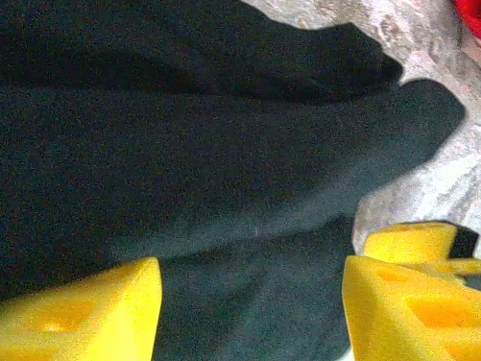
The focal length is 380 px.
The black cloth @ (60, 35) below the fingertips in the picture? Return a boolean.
false
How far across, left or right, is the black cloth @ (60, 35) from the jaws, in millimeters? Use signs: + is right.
-61
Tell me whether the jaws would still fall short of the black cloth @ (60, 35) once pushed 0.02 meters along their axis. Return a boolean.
true
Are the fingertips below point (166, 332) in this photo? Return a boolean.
false
